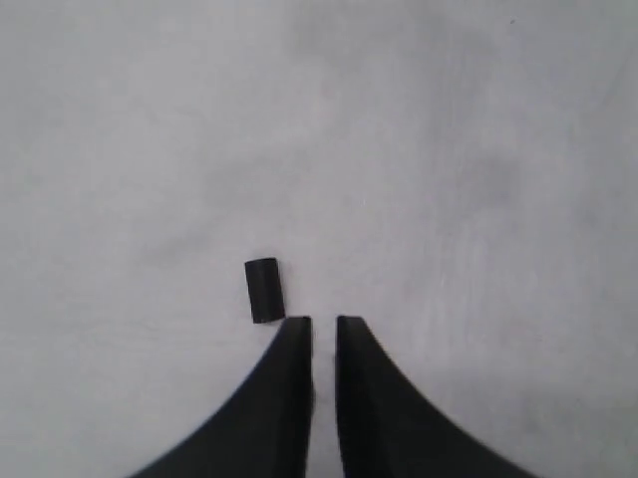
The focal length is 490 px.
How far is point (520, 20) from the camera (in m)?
0.313
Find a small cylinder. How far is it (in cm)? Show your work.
Pixel: (262, 271)
Edge pixels: (259, 259), (270, 320)
Span in pixels = sqrt((270 - 259)**2 + (320 - 259)**2) = 62 px
Real span ~ 3.4 cm
Depth = focal length * real span / span in pixels = 490 * 3.4 / 62 = 26.9 cm
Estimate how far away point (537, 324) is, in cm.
28.7
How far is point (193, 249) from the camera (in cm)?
27.9
